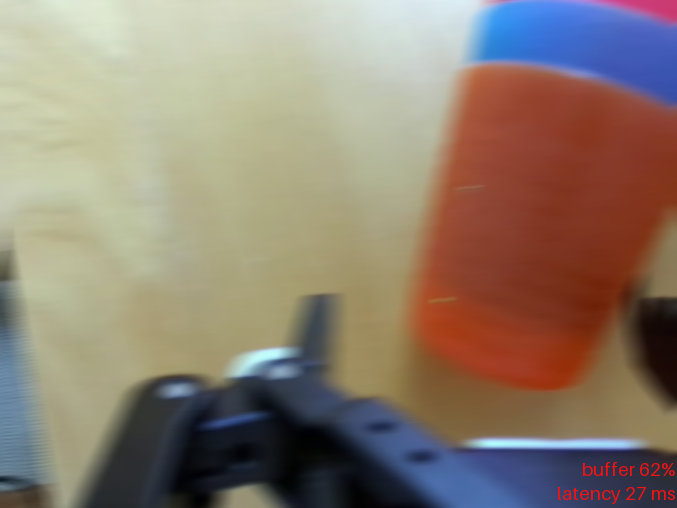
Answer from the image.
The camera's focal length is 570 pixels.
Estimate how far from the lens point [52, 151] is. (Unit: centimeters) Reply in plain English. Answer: The distance between the lens and point [52, 151] is 23.8 cm.
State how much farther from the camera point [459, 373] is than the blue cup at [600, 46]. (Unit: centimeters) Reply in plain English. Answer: From the viewpoint, point [459, 373] is farther than the blue cup at [600, 46] by approximately 8.0 cm.
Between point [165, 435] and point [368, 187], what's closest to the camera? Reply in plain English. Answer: In this photo, of point [165, 435] and point [368, 187], the one closer to the camera is point [165, 435].
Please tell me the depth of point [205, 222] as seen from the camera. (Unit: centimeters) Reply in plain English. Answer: The camera sees point [205, 222] at a depth of 22.8 cm.
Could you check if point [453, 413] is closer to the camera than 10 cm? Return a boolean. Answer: False
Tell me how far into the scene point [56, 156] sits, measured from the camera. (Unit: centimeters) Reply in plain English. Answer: Along the camera's viewing axis, point [56, 156] is 23.8 cm out.
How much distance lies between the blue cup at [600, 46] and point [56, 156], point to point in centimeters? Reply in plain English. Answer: The blue cup at [600, 46] and point [56, 156] sit about 20.6 cm from each other.
